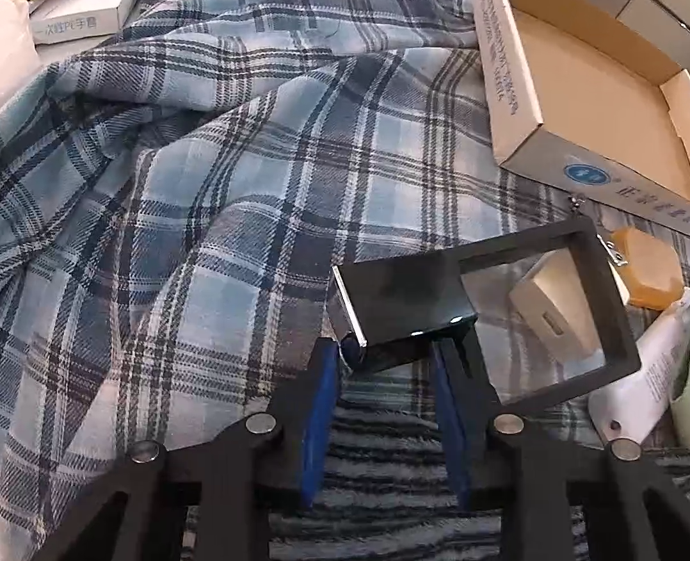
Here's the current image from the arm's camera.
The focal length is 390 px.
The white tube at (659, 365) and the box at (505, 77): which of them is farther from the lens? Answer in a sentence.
Seen from the camera, of the white tube at (659, 365) and the box at (505, 77) the further one is the box.
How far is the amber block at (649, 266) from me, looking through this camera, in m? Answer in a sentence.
The amber block at (649, 266) lies at roughly 0.168 m from the camera.
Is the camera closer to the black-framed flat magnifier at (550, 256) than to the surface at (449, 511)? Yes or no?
No
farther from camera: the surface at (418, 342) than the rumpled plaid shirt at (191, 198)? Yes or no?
No
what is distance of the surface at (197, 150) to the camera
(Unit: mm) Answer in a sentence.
Seen from the camera, the surface at (197, 150) lies at a depth of 133 mm.
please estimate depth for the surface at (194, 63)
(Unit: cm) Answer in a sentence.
The camera sees the surface at (194, 63) at a depth of 13.7 cm.
